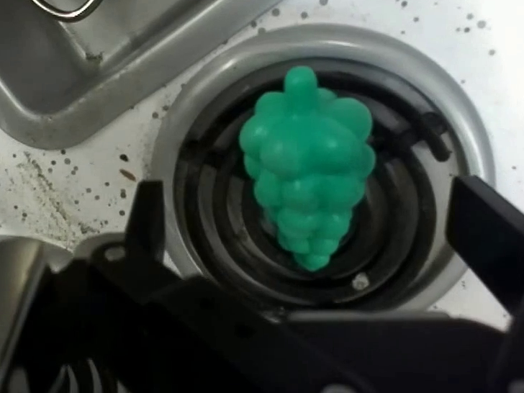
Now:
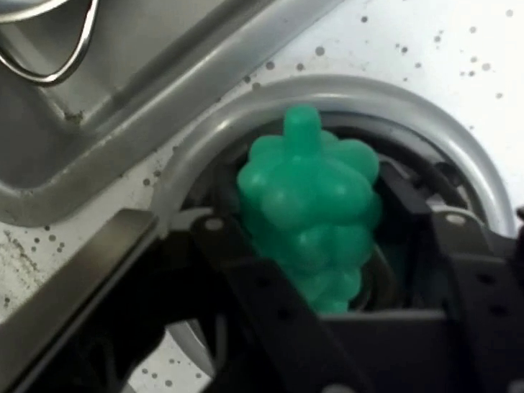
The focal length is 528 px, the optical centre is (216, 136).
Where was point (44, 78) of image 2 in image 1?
[66, 14]
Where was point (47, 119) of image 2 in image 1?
[66, 52]
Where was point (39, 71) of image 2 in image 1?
[62, 7]
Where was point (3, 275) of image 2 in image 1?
[22, 192]
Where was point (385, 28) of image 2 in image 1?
out of view
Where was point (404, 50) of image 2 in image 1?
[404, 3]
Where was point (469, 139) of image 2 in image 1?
[459, 92]
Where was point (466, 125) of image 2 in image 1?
[457, 79]
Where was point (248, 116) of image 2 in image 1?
[252, 58]
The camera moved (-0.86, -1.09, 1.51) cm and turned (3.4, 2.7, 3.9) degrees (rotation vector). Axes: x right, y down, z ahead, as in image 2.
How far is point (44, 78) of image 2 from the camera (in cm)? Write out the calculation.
Match in image 1: (66, 14)
Lens distortion: small
Corrected for the turn = (66, 14) rotated by (-3.4, -2.7, -3.9) degrees = (34, 56)
Disparity in y = 56 - 78 = -22 px
Pixels from centre = 56 - 136 = -80 px
Depth = (focal length · move down - pixels from centre · move ahead) / disparity = (528 · (-1.09) - (-80) · 1.51) / (-22) = (-575.52 - (-120.8)) / (-22) = -454.72 / (-22) = 20.7 cm
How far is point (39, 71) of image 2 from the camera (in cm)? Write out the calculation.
Match in image 1: (62, 7)
Lens distortion: small
Corrected for the turn = (62, 7) rotated by (-3.4, -2.7, -3.9) degrees = (29, 50)
Disparity in y = 50 - 71 = -21 px
Pixels from centre = 50 - 136 = -86 px
Depth = (focal length · move down - pixels from centre · move ahead) / disparity = (528 · (-1.09) - (-86) · 1.51) / (-21) = (-575.52 - (-129.86)) / (-21) = -445.66 / (-21) = 21.2 cm
